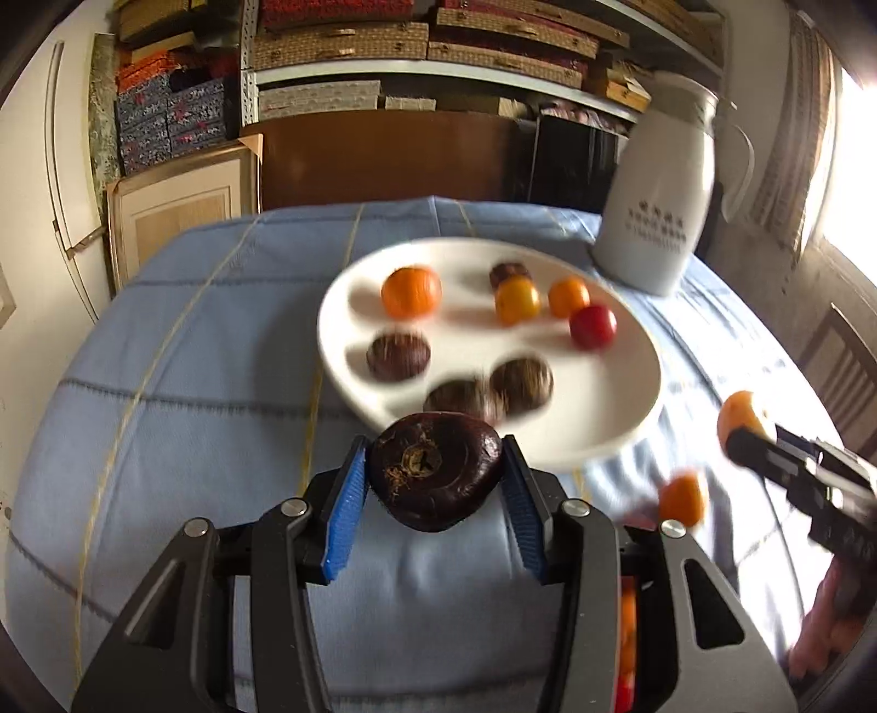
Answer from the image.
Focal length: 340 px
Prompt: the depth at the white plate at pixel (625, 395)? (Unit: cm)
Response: about 21.1 cm

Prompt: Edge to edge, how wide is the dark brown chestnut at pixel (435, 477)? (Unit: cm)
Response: about 4.6 cm

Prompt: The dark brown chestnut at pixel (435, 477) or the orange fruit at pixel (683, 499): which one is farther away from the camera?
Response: the orange fruit

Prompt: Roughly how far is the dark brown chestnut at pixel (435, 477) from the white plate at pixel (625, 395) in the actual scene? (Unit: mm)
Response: about 173 mm

